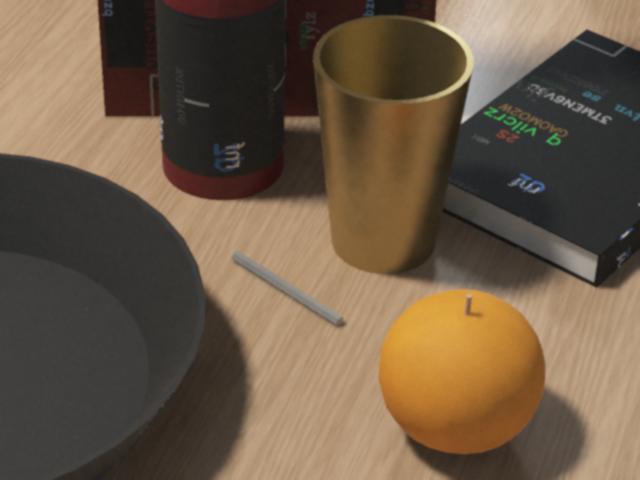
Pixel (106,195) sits 87.8 centimetres from the camera.
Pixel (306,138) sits 98.7 centimetres from the camera.
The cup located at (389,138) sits 83.5 centimetres from the camera.
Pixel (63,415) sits 81.1 centimetres from the camera.
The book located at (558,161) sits 94.0 centimetres from the camera.
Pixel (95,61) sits 104.2 centimetres from the camera.
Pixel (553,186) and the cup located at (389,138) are 12.6 centimetres apart.
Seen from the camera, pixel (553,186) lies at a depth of 92.4 centimetres.
